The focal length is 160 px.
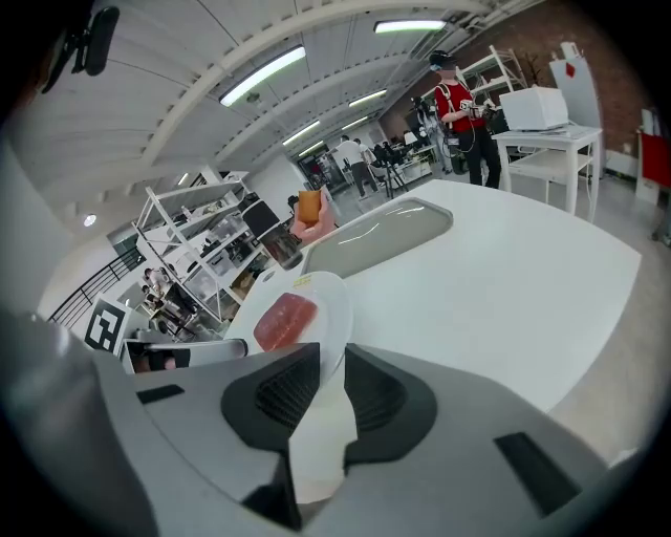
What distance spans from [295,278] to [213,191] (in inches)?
110.82

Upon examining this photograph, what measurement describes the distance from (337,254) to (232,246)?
2486 mm

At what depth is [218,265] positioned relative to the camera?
63.72 inches

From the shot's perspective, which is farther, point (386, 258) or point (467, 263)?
point (386, 258)

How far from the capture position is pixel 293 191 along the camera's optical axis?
5.475m

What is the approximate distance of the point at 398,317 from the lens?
7.33 inches

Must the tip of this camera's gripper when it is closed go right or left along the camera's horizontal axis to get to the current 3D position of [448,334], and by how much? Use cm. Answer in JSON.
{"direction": "right", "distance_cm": 12.6}

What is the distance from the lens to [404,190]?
2.940 metres

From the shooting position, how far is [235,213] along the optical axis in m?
2.171

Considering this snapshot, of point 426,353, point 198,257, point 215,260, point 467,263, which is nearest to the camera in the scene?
point 426,353

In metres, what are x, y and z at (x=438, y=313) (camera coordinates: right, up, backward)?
(0.121, -0.056, -0.161)

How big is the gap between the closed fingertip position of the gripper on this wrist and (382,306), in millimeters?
129

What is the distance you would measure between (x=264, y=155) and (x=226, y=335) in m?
5.655

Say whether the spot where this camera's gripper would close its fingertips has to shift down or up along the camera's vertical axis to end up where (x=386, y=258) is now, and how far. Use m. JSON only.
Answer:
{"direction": "up", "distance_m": 0.065}

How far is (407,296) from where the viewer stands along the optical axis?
8.00 inches

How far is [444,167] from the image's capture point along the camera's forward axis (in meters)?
2.535

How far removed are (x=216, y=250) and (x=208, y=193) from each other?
126.0 centimetres

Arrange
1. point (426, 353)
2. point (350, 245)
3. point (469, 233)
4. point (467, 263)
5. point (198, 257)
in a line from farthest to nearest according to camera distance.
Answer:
1. point (198, 257)
2. point (350, 245)
3. point (469, 233)
4. point (467, 263)
5. point (426, 353)

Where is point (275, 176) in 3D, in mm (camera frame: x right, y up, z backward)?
(-2160, 3206, -5142)

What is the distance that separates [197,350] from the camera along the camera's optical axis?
4.65 inches

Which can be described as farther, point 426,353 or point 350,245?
point 350,245

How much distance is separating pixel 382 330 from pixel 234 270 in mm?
2091

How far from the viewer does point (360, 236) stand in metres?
0.421

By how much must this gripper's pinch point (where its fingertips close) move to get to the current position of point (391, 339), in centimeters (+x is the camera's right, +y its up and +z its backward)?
(7.3, -3.4, -6.2)

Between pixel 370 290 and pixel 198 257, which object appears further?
pixel 198 257

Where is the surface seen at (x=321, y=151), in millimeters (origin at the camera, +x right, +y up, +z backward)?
(-484, 4122, -5045)

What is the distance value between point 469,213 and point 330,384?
0.376 m
